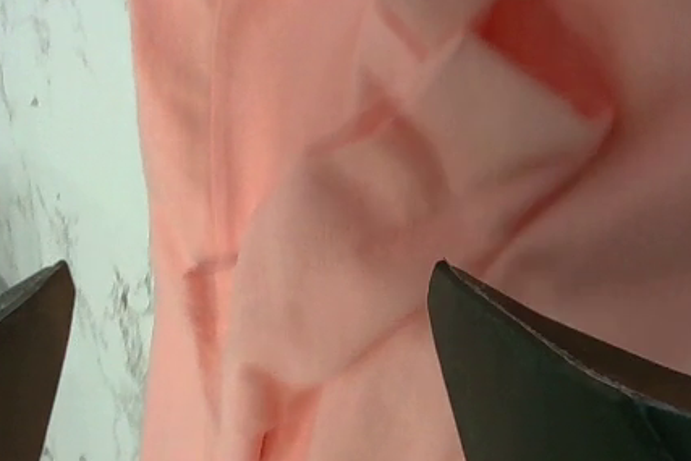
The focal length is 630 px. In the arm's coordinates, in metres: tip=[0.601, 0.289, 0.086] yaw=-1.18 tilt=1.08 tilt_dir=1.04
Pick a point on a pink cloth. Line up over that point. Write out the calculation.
Pink cloth: pixel (471, 34)
Spot straight below the gripper: (352, 260)
Offset right in the image ≈ 0.030 m
Offset up in the image ≈ 0.058 m
Image right, in the arm's axes = (cos(yaw), sin(yaw)) = (cos(-1.18), sin(-1.18)) = (0.381, -0.925)
Image up, in the arm's axes = (-sin(yaw), cos(yaw)) = (0.925, 0.381)
Move = offset right × image right + offset up × image up = 0.030 × (0.381, -0.925) + 0.058 × (0.925, 0.381) = (0.065, -0.006) m
New position = tip + move = (0.601, 0.289) + (0.065, -0.006) = (0.666, 0.283) m
Length of the move = √(0.065² + (-0.006)²) = 0.065 m
Lined up to begin with (within 0.02 m)? 0.065 ≥ 0.02, so no
